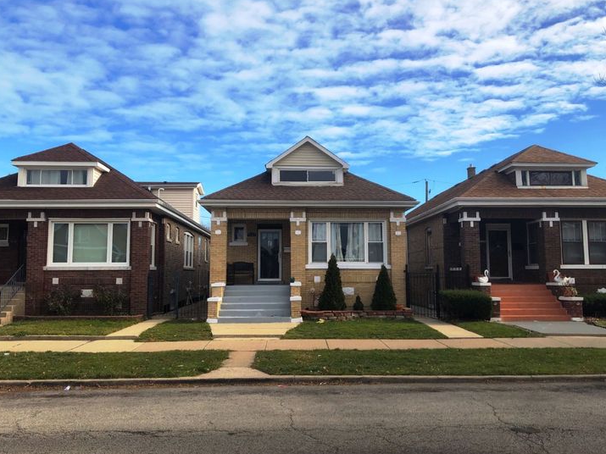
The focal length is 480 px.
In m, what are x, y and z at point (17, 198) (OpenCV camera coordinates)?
(-9.67, -0.96, 16.28)

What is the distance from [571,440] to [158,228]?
15.7m

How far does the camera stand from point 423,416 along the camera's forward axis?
20.7 ft

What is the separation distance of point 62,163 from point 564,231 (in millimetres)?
18343

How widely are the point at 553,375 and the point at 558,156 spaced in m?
13.2

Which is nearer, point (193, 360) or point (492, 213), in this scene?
point (193, 360)

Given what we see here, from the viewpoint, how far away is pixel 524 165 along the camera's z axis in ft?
60.2

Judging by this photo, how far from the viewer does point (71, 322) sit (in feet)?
48.4

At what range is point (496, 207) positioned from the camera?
17.4 meters

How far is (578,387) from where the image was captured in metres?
7.92

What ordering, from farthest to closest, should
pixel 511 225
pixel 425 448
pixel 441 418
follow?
pixel 511 225
pixel 441 418
pixel 425 448

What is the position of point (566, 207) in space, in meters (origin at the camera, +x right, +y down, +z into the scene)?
(9.62, -0.70, 17.60)

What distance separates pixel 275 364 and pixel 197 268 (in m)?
17.4

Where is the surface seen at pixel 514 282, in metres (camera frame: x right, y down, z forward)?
(8.20, 2.16, 18.74)

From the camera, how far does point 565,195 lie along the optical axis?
58.1 ft

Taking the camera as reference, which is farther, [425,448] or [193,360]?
[193,360]

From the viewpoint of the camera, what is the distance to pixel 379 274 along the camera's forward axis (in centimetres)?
1632

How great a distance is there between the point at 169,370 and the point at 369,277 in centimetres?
968

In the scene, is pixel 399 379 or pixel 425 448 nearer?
pixel 425 448

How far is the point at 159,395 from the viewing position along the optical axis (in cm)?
748

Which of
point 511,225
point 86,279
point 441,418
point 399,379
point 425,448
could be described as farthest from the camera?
point 511,225

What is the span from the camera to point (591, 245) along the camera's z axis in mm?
17811

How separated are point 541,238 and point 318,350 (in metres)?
11.2
